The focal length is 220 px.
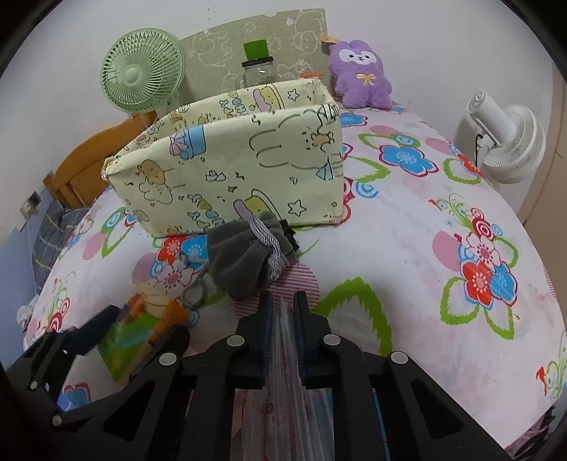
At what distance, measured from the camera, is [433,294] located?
11.9cm

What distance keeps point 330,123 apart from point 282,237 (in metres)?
0.074

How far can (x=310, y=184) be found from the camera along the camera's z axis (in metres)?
0.144

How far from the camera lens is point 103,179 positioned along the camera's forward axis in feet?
0.434

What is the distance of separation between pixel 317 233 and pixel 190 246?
113mm

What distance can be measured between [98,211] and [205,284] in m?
0.341

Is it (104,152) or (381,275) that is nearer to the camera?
(381,275)

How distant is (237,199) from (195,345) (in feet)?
0.353

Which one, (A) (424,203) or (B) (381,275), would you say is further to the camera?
(A) (424,203)

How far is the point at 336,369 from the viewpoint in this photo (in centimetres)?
6.3

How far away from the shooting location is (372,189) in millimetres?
198

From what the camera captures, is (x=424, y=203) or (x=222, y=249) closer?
(x=222, y=249)

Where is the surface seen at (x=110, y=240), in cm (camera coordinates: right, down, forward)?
(-23.1, -0.3, 22.9)

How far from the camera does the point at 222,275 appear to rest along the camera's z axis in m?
0.128

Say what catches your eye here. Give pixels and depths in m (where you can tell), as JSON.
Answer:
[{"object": "pale yellow cartoon-print fabric bin", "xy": [227, 170], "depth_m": 0.138}, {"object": "purple plush", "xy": [360, 75], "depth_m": 0.348}, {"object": "white fan", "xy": [507, 138]}, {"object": "grey drawstring pouch", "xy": [248, 259], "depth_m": 0.128}, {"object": "clear plastic bag", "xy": [289, 390]}]

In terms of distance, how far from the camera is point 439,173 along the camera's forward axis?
201 millimetres

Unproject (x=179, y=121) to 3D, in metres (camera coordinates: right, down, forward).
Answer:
(-0.133, -0.159, 0.230)

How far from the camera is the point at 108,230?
24.8 cm
